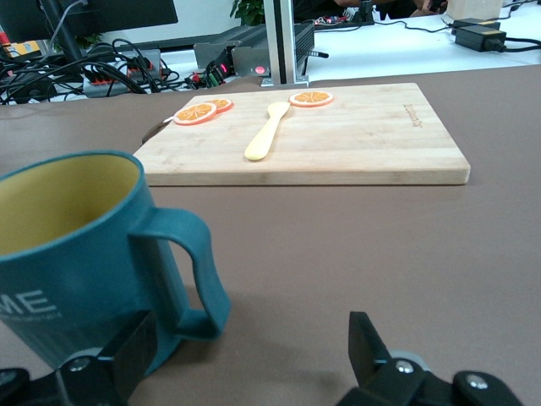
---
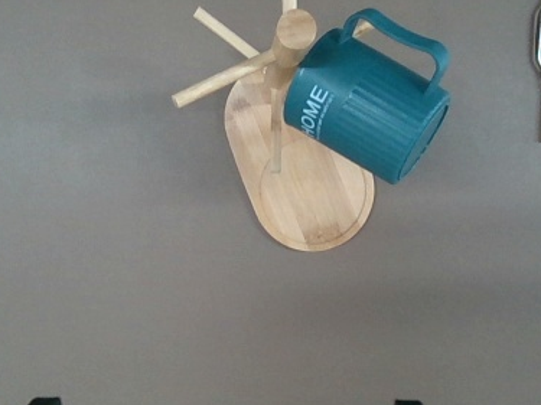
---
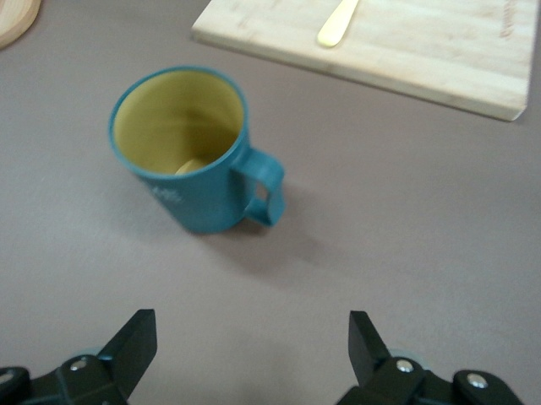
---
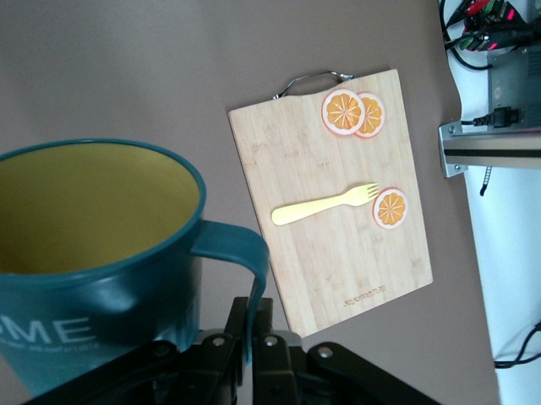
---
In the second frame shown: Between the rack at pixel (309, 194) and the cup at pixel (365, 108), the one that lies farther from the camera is the rack.
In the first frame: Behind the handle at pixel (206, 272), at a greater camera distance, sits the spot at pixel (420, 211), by 116 millimeters.
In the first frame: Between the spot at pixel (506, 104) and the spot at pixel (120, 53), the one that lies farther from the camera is the spot at pixel (120, 53).
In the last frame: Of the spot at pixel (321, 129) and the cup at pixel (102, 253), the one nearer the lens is the cup at pixel (102, 253).
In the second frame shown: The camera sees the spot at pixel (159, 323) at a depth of 635 millimeters.
